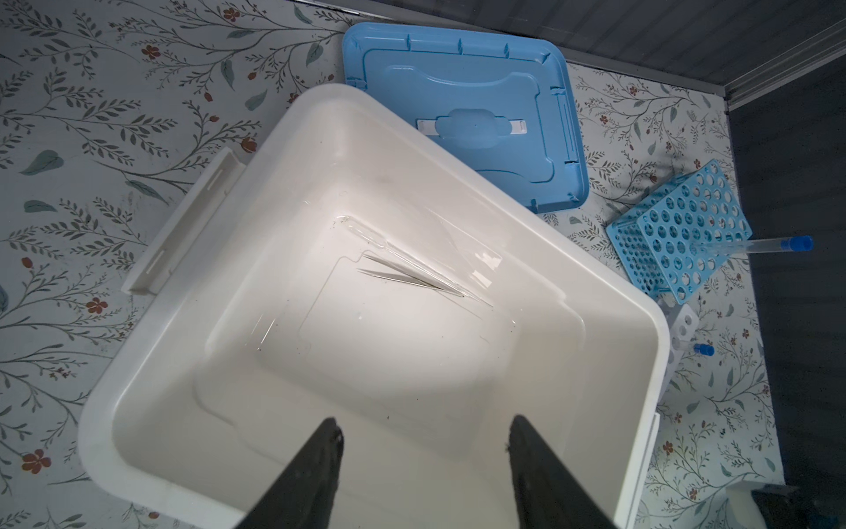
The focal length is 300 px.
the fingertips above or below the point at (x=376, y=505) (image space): above
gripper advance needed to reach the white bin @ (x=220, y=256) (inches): 3.5
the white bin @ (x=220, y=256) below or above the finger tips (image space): above
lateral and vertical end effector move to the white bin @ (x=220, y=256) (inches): 4.4 to the left / 0.7 up
